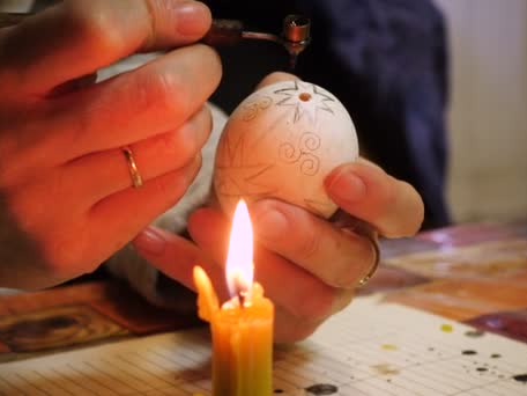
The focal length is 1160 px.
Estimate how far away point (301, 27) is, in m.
0.33
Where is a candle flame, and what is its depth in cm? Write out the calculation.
Position in the image: (240, 251)
Edge pixels: (237, 294), (242, 199)
Span in the image = sqrt((242 - 237)**2 + (294 - 199)**2) = 95 px
True span ~ 2.4 cm
Distance from the camera = focal length * true span / span in the image = 1160 * 2.4 / 95 = 29.3 cm
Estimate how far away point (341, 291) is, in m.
0.36
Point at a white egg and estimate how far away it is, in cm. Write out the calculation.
Position in the image: (283, 147)
Edge pixels: (214, 188), (347, 111)
Span in the image = sqrt((347 - 214)**2 + (188 - 111)**2) = 154 px
True span ~ 4.5 cm
Distance from the camera = focal length * true span / span in the image = 1160 * 4.5 / 154 = 33.9 cm
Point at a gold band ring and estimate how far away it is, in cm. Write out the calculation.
Position in the image: (373, 263)
Edge pixels: (364, 285), (376, 240)
Span in the image = sqrt((376 - 364)**2 + (285 - 240)**2) = 47 px
True span ~ 1.4 cm
Distance from the camera = focal length * true span / span in the image = 1160 * 1.4 / 47 = 34.6 cm
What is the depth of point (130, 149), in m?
0.32
